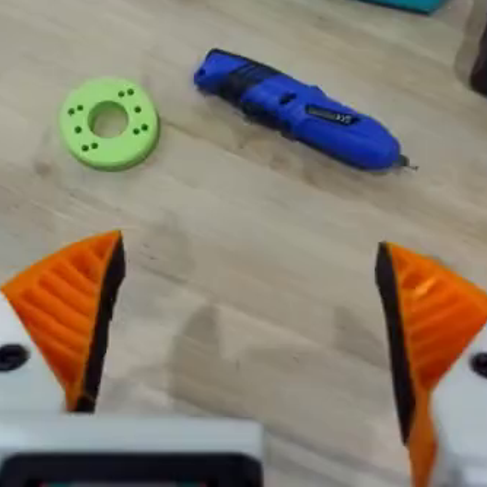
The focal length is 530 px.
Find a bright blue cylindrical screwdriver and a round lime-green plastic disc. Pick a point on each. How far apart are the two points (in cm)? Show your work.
Bright blue cylindrical screwdriver: at (299, 107), depth ≈ 49.0 cm
Round lime-green plastic disc: at (110, 121), depth ≈ 50.8 cm
Difference in the image plane ≈ 17.9 cm
Depth difference = 50.8 − 49.0 = 1.8 cm
Total distance = √(difference in the image plane² + depth difference²) = √(17.9² + 1.8²) = 18.0 cm
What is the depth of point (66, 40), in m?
0.532
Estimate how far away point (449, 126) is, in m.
0.543
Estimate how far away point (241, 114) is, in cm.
52.8
